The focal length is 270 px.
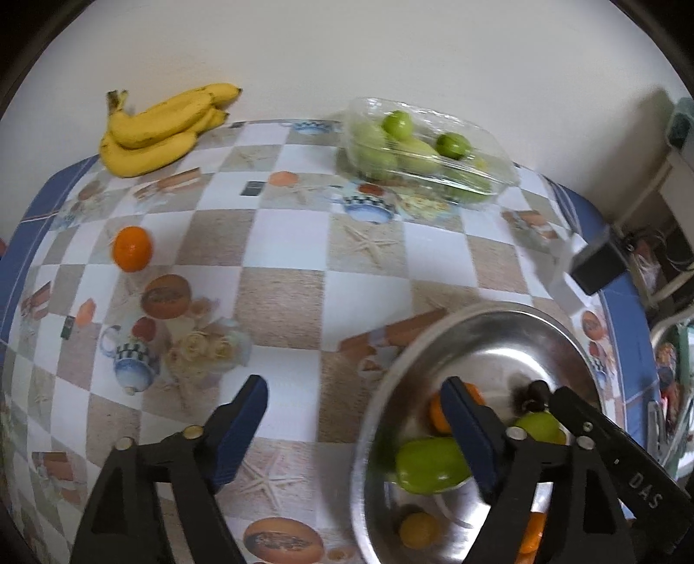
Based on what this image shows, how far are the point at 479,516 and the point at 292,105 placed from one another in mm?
497

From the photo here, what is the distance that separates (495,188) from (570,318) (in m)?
0.164

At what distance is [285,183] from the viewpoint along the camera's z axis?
0.241 meters

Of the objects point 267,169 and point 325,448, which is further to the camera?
point 267,169

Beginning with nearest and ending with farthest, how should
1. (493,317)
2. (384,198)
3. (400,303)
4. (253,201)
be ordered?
(493,317), (400,303), (253,201), (384,198)

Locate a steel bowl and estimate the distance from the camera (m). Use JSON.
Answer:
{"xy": [438, 329], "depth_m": 0.159}

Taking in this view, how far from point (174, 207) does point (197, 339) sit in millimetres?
150

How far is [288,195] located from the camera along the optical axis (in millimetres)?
233

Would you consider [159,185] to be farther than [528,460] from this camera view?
Yes

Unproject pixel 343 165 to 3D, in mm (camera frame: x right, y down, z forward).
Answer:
(-9, -154, 265)

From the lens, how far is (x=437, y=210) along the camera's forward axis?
9.84 inches

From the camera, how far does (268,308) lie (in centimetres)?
18.5

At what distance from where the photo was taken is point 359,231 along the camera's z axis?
22.3 centimetres

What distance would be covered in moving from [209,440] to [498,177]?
293mm

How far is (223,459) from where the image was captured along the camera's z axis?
61mm

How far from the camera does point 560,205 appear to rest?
0.315 meters

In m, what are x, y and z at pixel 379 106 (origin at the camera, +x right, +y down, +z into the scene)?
(0.034, -0.247, 0.261)

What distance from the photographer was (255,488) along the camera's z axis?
13.3cm

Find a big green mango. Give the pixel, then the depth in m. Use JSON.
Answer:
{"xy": [429, 464], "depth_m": 0.125}
